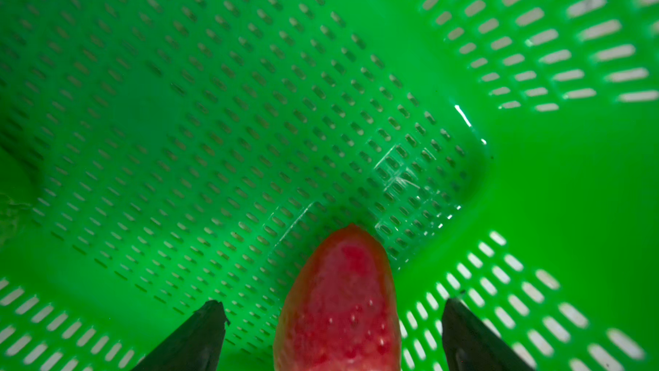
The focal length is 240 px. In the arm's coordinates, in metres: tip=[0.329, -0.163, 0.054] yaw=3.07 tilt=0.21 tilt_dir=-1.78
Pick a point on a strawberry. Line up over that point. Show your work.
Strawberry: pixel (340, 346)
Spot straight below the gripper: (326, 292)
Gap right in the image ≈ 0.005 m
Gap up in the image ≈ -0.016 m
Image right, in the arm's axes = (cos(yaw), sin(yaw)) = (cos(3.07), sin(3.07)) = (-0.997, 0.072)
Image up, in the arm's axes = (-sin(yaw), cos(yaw)) = (-0.072, -0.997)
Move = gap right × image right + gap up × image up = 0.005 × (-0.997, 0.072) + (-0.016) × (-0.072, -0.997) = (-0.004, 0.016) m
Target = tip + move = (0.329, -0.163) + (-0.004, 0.016) = (0.325, -0.147) m
Distance to move = √((-0.004)² + 0.016²) = 0.016 m
Already lined up (within 0.02 m)? 0.016 < 0.02, so yes
